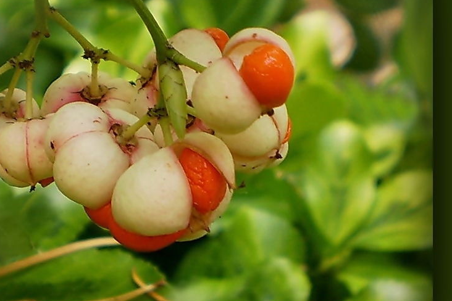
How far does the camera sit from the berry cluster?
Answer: 0.097 m.
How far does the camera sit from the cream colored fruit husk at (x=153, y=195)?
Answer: 0.091 m.
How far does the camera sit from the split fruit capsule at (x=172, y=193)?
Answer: 0.092 m.
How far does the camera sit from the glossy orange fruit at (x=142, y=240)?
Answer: 0.095 m.
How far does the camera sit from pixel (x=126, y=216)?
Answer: 0.092 m.
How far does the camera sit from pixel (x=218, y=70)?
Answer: 0.092 m.
